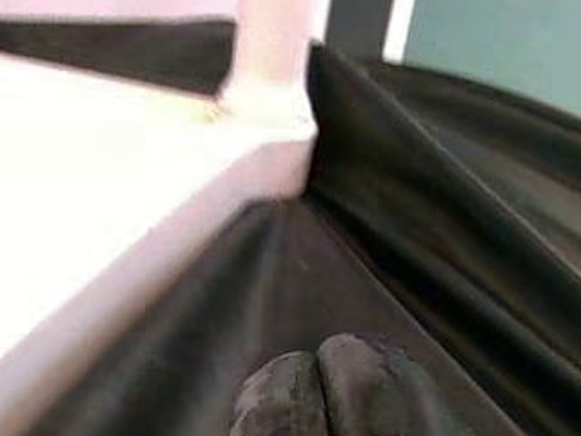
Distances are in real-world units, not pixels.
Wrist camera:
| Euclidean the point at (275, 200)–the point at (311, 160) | 3.6 centimetres |
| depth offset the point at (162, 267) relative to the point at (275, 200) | -7.0 centimetres |
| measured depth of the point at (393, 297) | 24.4 centimetres |
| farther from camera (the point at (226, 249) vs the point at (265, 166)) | The point at (265, 166) |
